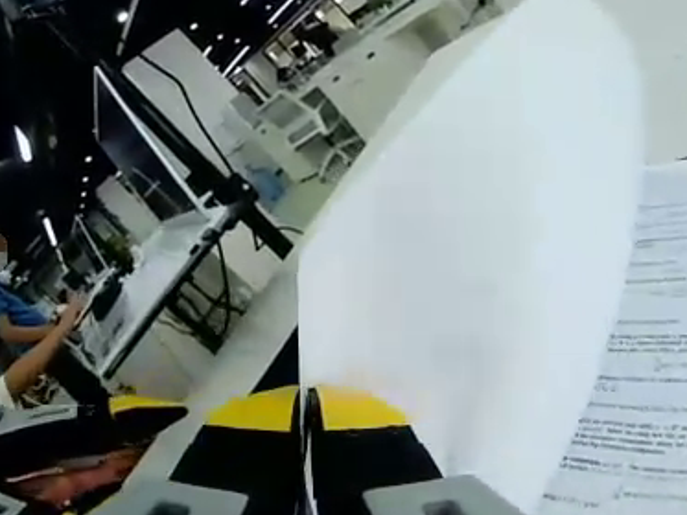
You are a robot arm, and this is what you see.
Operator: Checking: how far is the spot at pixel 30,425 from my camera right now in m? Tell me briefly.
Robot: Depth: 0.16 metres.
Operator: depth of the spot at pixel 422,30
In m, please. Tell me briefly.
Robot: Its depth is about 2.52 metres.
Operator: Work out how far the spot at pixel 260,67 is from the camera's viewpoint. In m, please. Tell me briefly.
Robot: I'd estimate 4.86 metres.
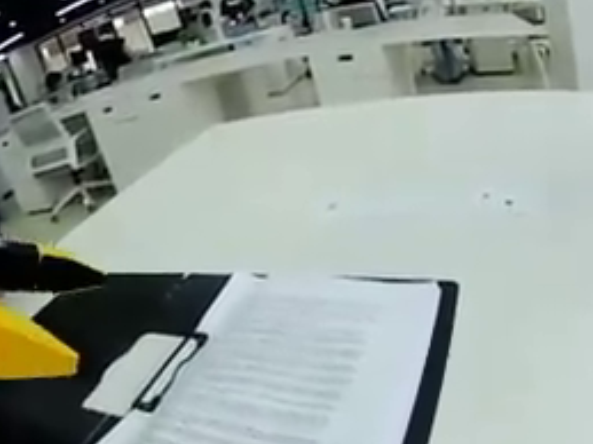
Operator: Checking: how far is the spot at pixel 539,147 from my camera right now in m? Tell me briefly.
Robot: Depth: 0.69 metres.
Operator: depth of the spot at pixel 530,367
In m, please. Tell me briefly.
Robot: Its depth is about 0.32 metres.
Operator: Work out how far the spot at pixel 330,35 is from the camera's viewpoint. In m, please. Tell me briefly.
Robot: I'd estimate 2.96 metres.
